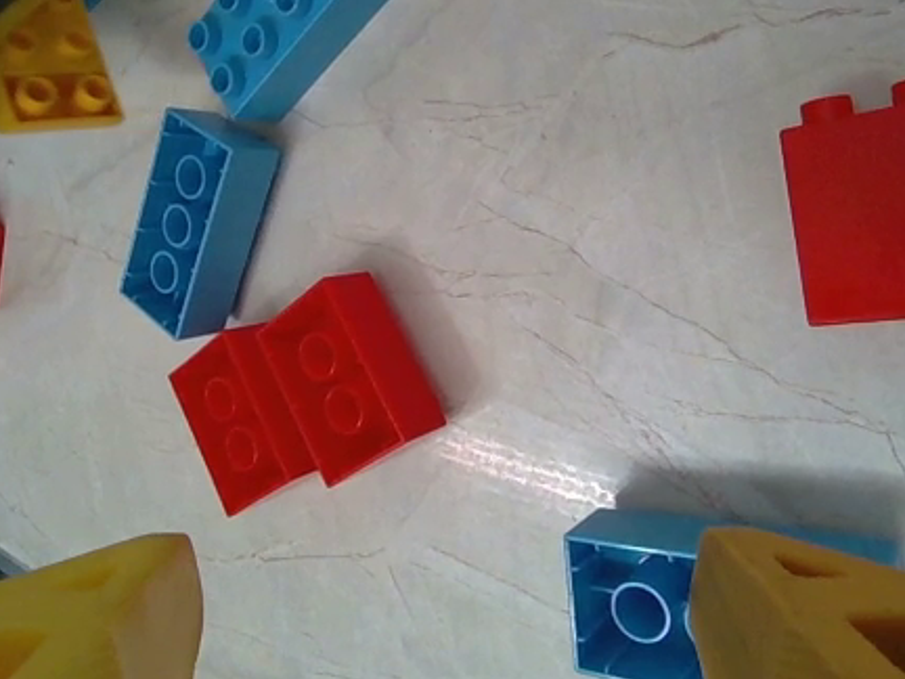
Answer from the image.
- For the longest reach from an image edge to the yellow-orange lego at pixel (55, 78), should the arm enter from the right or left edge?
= right
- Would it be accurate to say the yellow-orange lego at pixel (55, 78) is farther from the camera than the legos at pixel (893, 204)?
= yes
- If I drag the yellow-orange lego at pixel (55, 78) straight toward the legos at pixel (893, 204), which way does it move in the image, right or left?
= right
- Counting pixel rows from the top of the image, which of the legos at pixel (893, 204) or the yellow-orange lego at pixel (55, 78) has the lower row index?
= the yellow-orange lego
